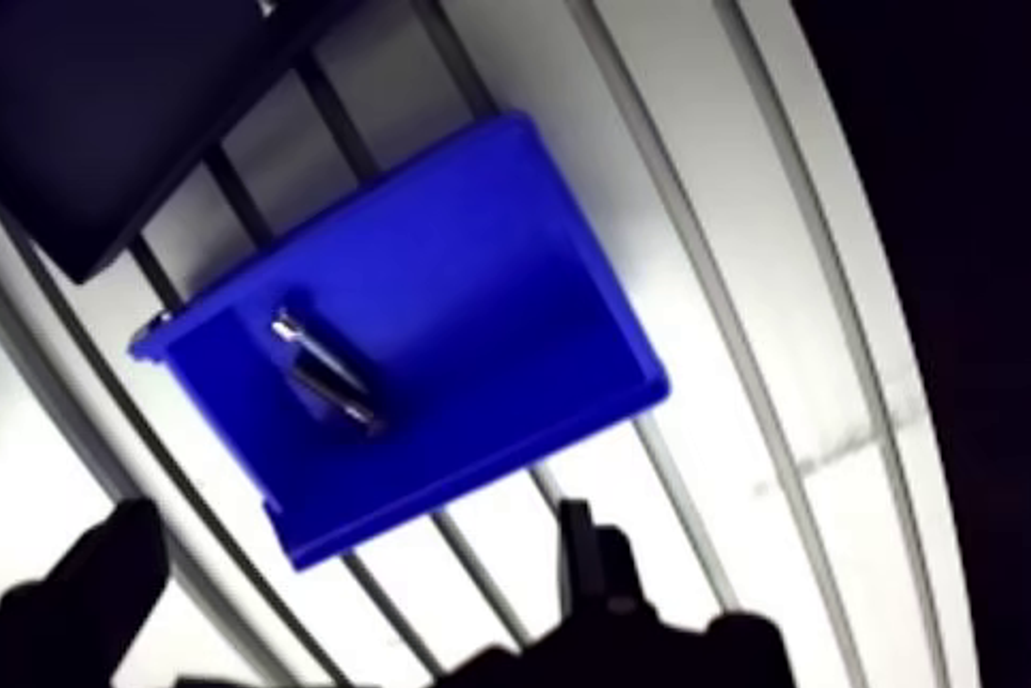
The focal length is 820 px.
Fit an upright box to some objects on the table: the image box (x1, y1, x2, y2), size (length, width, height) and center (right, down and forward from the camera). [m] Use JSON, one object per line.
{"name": "blue plastic bin", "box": [132, 115, 668, 568], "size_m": [0.161, 0.105, 0.073], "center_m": [-0.046, -0.001, 0.286]}

